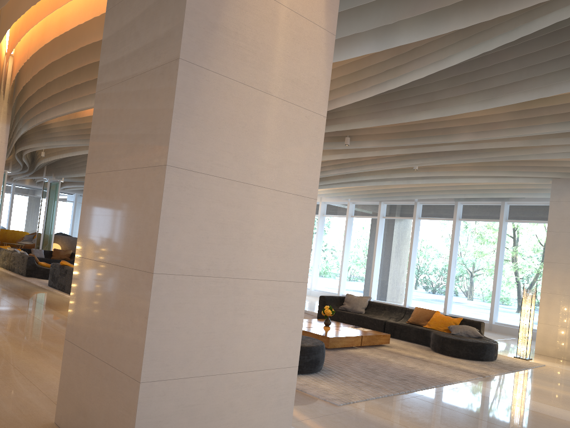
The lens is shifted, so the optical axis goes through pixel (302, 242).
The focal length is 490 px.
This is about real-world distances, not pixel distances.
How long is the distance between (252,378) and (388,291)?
1304 cm

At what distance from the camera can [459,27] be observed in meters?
4.18

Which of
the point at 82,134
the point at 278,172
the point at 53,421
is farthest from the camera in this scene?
the point at 82,134

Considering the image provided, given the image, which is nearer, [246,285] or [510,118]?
[246,285]

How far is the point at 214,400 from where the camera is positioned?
10.4ft

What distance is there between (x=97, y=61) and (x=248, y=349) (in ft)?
18.8

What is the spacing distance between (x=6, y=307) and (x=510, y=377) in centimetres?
826

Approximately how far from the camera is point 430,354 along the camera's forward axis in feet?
27.6

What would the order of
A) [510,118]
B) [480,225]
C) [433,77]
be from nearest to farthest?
[433,77] → [510,118] → [480,225]

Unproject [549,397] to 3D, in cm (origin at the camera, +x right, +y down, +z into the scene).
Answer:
(317, 198, 634)

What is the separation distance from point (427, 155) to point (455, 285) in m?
6.03

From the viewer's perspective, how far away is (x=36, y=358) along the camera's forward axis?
542 cm

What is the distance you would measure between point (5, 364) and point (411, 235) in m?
12.2

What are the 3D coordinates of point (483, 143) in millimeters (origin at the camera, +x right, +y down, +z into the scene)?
(2952, -1605, 8012)

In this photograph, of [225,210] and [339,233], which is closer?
[225,210]

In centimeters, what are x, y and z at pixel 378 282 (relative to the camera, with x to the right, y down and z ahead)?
(254, 133, 1633)

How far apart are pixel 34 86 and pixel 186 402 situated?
7.86 metres

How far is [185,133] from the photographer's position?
291 centimetres

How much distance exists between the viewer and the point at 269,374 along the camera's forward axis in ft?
11.4

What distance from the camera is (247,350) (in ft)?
10.9

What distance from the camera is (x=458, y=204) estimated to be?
47.1ft

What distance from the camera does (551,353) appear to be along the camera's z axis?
32.2 ft

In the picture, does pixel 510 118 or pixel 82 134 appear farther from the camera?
pixel 82 134
